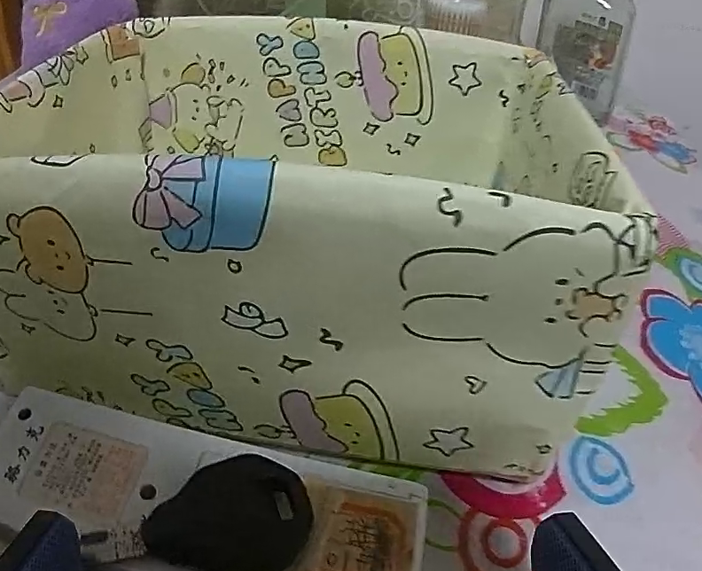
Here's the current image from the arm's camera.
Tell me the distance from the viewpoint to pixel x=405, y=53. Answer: 22.2 cm.
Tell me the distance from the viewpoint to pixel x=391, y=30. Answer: 21.9 cm.
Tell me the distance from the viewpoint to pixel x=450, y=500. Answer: 15.8 cm.
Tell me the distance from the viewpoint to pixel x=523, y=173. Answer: 19.5 cm.
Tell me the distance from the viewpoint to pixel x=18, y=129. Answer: 16.1 cm.
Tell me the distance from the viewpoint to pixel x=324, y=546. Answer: 12.0 cm.
